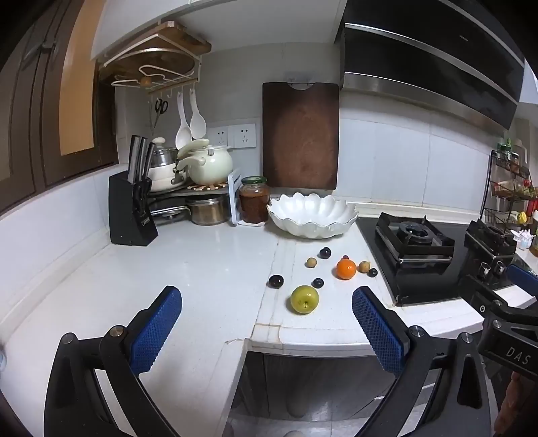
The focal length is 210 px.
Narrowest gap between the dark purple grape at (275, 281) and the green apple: 5.8 centimeters
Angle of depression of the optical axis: 22°
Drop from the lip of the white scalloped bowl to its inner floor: 6.2 centimeters
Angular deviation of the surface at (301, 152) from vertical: 1°
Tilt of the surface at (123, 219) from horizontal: 89°
